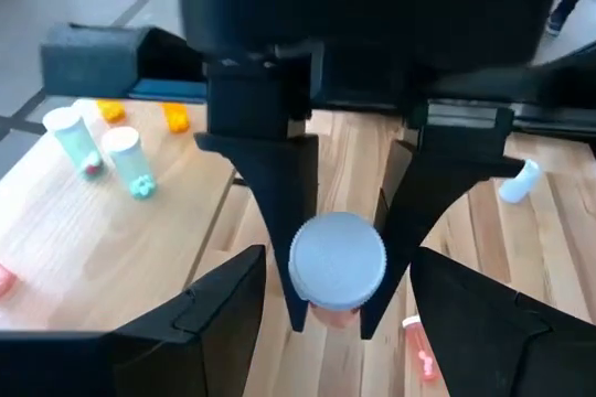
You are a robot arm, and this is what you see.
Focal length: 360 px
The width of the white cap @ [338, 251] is 2.5 centimetres.
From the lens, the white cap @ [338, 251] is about 9.2 centimetres away.
